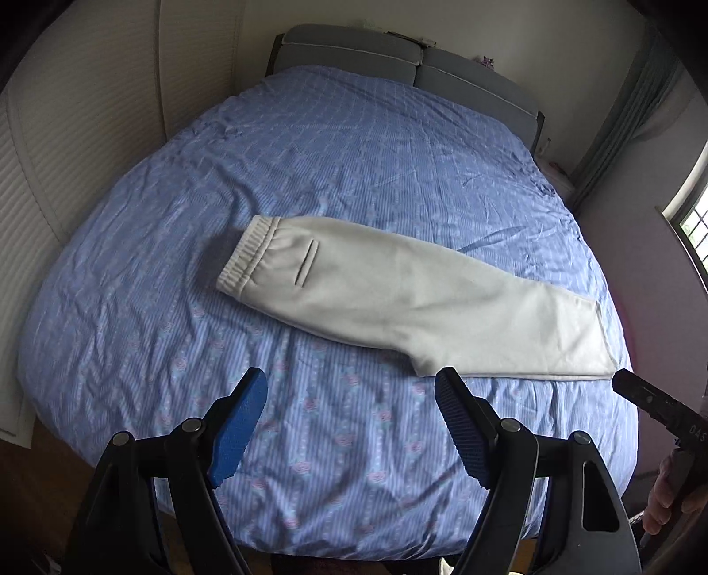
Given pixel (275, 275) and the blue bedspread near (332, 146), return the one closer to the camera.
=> Of the blue bedspread near (332, 146) and pixel (275, 275), the one nearer the lens is pixel (275, 275).
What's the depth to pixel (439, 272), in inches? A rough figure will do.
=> The estimated depth of pixel (439, 272) from the camera is 19 in.
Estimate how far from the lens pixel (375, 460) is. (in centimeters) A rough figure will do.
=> The distance from the camera to pixel (375, 460) is 32 cm.
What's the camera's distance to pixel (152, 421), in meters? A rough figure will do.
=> The distance between the lens and pixel (152, 421) is 0.28 m.
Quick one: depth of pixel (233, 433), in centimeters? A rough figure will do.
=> Pixel (233, 433) sits 7 cm from the camera.
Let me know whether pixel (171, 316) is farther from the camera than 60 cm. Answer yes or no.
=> No
